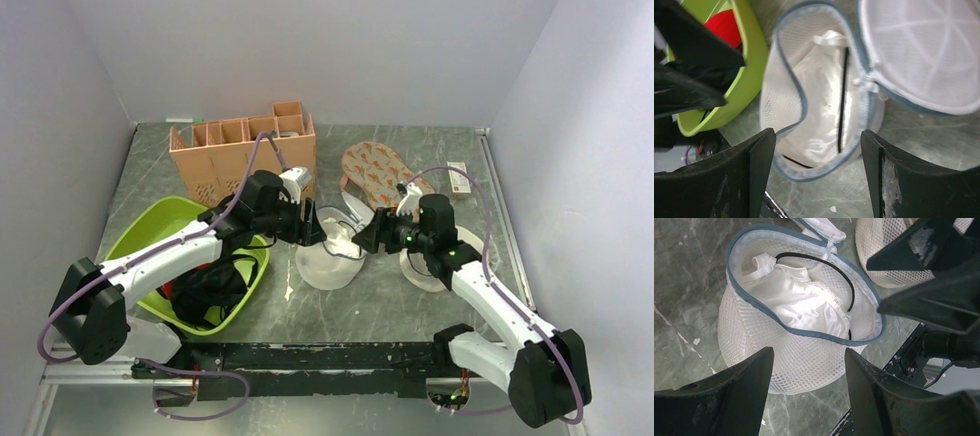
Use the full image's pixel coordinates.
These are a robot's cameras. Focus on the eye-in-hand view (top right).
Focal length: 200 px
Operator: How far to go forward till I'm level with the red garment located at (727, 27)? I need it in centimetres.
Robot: 32.0 centimetres.
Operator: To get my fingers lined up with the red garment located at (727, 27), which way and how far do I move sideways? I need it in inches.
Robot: 8.1 inches to the left.
